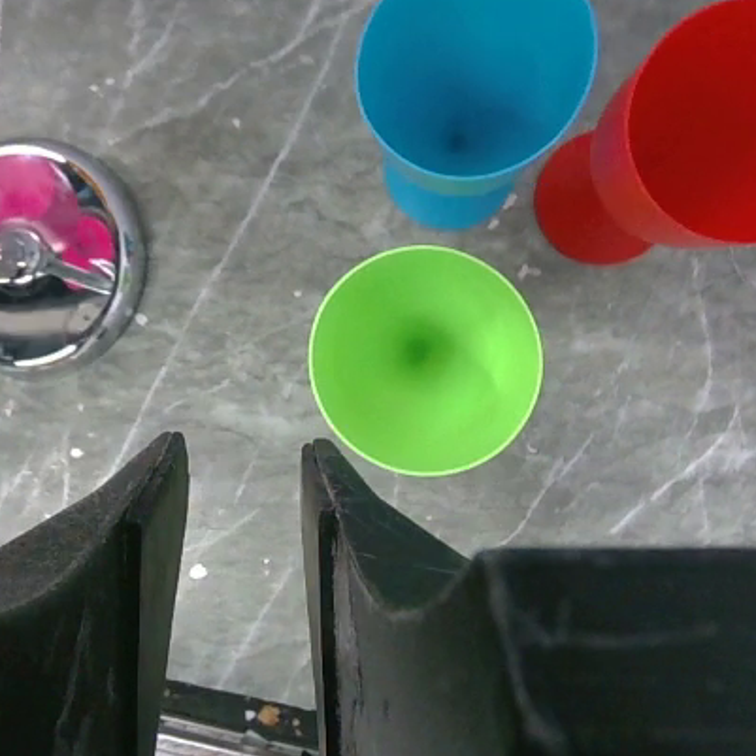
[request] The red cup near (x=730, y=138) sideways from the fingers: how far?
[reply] 194 millimetres right
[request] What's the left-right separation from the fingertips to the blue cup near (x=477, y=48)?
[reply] 91 millimetres right
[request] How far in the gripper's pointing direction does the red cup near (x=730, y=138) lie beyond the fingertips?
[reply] 184 millimetres
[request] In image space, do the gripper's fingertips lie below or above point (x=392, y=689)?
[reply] above
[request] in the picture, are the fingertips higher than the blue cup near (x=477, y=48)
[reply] no
